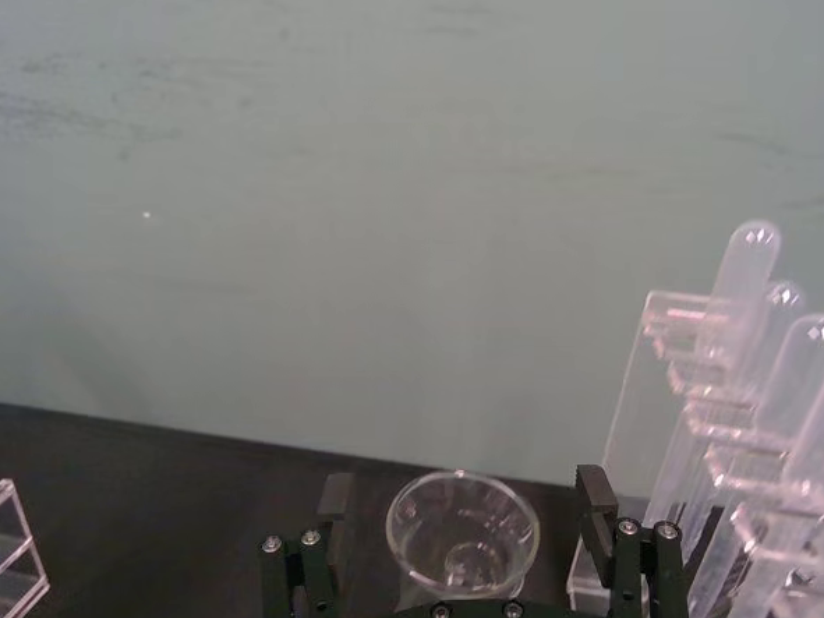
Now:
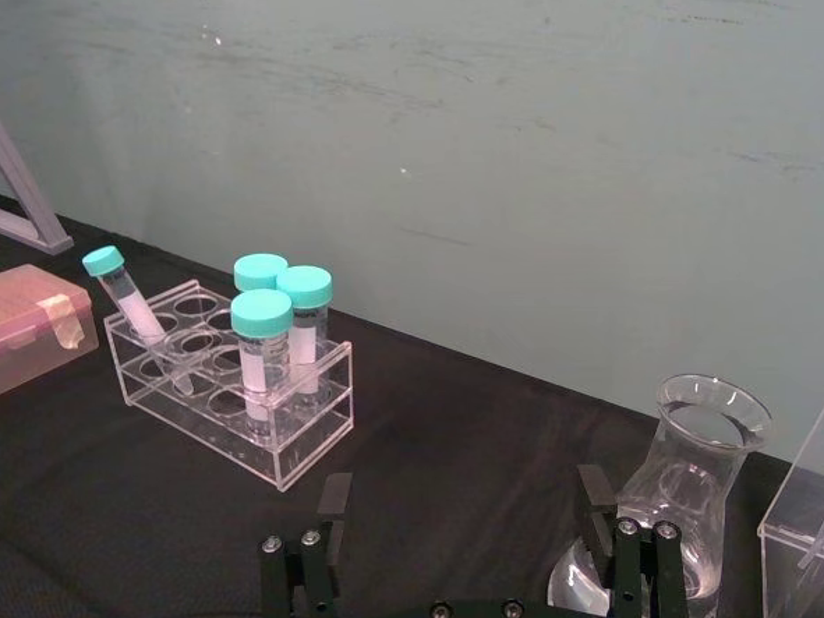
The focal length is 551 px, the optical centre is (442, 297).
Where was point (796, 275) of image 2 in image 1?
[574, 281]
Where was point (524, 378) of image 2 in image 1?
[299, 454]
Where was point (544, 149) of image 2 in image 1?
[306, 177]
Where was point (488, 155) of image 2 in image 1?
[245, 188]
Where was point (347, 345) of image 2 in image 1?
[7, 483]
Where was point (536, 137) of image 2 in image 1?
[294, 164]
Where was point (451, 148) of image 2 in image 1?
[199, 183]
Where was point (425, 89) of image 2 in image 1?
[155, 117]
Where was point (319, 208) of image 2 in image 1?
[46, 269]
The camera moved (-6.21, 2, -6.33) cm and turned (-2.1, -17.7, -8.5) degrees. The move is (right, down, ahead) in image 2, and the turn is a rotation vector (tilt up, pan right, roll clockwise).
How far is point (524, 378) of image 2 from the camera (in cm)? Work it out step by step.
Same point in image 1: (299, 454)
Lens distortion: small
With the camera's turn undone = (299, 454) rotated by (2.1, 17.7, 8.5) degrees = (453, 418)
Parallax in x = 453 − 524 = -71 px
Pixels from centre = 453 − 442 = 11 px
Depth = (focal length × move right − pixels from centre × move ahead) ÷ parallax = (551 × (-6.21) − 11 × (-6.33)) ÷ (-71) = (-3421.71 − (-69.63)) ÷ (-71) = -3352.08 ÷ (-71) = 47.2 cm
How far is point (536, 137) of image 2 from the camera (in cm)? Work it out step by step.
Same point in image 1: (294, 164)
Lens distortion: small
With the camera's turn undone = (294, 164) rotated by (2.1, 17.7, 8.5) degrees = (489, 139)
Parallax in x = 489 − 536 = -47 px
Pixels from centre = 489 − 442 = 47 px
Depth = (focal length × move right − pixels from centre × move ahead) ÷ parallax = (551 × (-6.21) − 47 × (-6.33)) ÷ (-47) = (-3421.71 − (-297.51)) ÷ (-47) = -3124.2 ÷ (-47) = 66.5 cm
